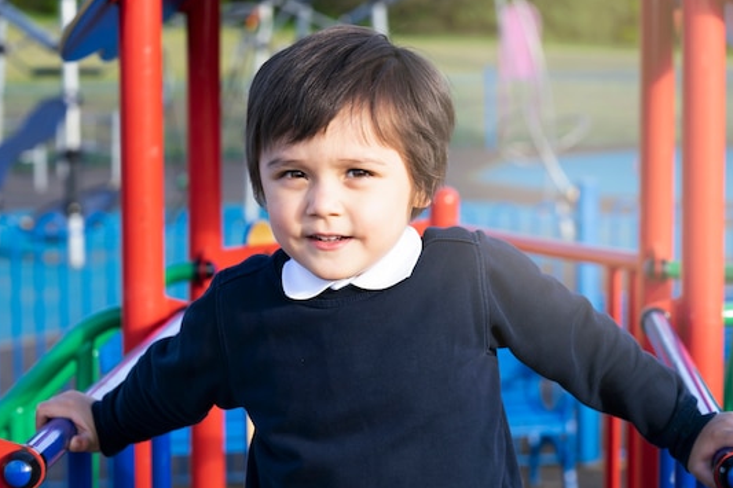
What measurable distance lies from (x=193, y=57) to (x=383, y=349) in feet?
4.46

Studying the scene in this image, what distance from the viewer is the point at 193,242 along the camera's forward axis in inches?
117

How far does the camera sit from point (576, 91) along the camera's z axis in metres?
23.8

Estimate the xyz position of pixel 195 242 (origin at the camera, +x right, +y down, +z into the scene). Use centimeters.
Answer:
(-38, 0, 296)

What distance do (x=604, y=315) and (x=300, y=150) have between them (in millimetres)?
488

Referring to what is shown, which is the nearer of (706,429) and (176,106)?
(706,429)

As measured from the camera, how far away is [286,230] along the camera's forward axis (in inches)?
68.7

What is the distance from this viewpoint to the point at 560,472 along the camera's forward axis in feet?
16.5

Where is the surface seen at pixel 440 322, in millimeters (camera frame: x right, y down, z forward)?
(99, 105, 1793)

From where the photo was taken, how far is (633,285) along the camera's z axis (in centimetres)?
346

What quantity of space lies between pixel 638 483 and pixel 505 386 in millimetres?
2119

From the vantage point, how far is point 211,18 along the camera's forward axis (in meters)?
2.89

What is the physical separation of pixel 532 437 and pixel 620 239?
4.70 metres

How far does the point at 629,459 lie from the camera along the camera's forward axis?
3149 mm

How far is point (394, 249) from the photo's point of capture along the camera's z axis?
1799 millimetres

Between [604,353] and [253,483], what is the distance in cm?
53

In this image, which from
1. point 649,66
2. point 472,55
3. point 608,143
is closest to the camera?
point 649,66

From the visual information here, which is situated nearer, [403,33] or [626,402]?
[626,402]

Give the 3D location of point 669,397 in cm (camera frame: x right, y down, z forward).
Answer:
(42, 21, 187)

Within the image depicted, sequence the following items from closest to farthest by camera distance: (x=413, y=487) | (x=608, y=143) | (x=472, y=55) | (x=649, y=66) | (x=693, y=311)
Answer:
(x=413, y=487)
(x=693, y=311)
(x=649, y=66)
(x=608, y=143)
(x=472, y=55)

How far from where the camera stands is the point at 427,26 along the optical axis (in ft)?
89.5

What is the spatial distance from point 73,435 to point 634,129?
1993 cm

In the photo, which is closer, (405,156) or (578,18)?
(405,156)
